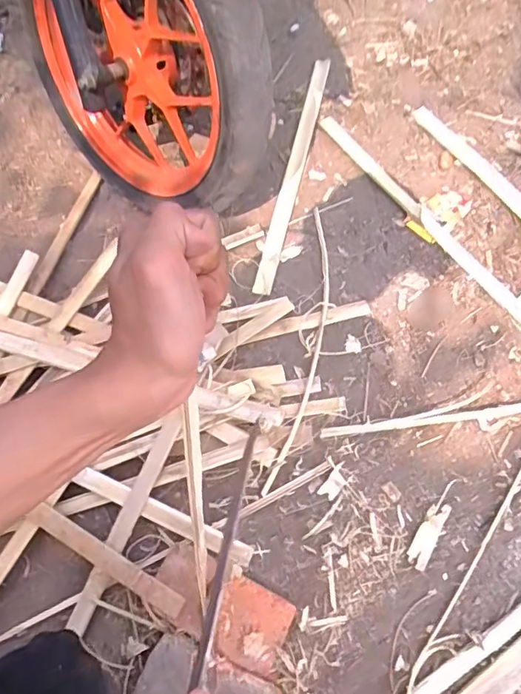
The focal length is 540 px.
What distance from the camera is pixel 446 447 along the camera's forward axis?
77.7 centimetres

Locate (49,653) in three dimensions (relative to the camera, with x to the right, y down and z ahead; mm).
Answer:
(-157, 228, 399)

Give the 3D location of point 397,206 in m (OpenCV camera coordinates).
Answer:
(0.250, -0.256, 0.982)

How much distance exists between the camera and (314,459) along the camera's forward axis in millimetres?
779

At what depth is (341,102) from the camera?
1131mm

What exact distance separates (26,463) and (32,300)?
656mm

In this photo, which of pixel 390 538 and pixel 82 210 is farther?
pixel 82 210

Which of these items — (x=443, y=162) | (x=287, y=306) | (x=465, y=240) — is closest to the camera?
(x=287, y=306)

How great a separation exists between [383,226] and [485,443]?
1.357 feet

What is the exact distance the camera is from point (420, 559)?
70.9 cm

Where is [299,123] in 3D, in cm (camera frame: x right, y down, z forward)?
(8.1, -46.7, 112.0)

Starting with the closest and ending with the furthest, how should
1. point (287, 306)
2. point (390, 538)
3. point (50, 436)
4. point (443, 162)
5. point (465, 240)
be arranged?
1. point (50, 436)
2. point (390, 538)
3. point (287, 306)
4. point (465, 240)
5. point (443, 162)

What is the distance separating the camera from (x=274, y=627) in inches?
25.56

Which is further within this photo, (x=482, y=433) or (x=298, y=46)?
(x=298, y=46)

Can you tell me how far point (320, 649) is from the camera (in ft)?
2.211

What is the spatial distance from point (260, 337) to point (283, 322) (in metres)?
0.045

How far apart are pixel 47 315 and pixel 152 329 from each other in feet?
2.124

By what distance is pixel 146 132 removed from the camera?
3.223 feet

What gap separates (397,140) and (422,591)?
2.702 feet

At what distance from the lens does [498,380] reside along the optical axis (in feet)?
2.648

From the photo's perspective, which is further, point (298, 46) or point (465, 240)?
point (298, 46)

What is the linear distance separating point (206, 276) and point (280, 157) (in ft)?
2.769

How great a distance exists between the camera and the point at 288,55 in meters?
1.208
